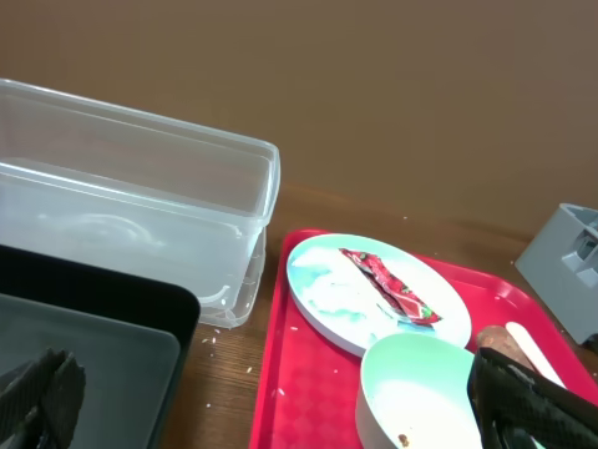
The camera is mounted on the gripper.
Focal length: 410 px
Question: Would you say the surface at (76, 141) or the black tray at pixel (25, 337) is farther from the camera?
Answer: The surface at (76, 141).

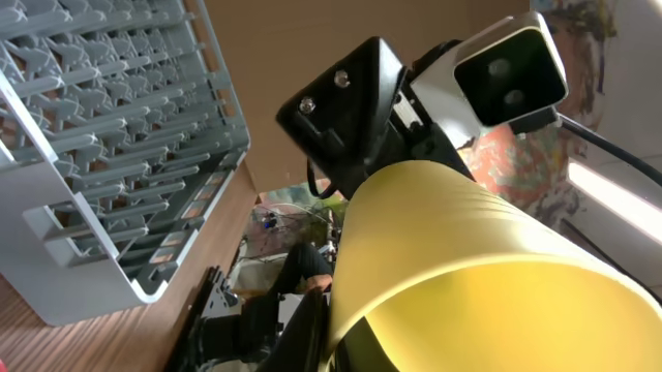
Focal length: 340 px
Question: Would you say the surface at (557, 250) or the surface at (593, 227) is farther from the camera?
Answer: The surface at (593, 227).

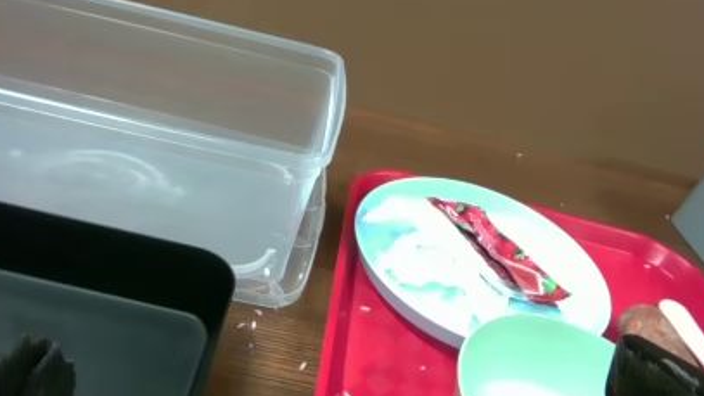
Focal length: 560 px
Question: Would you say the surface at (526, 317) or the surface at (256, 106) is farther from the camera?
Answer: The surface at (256, 106).

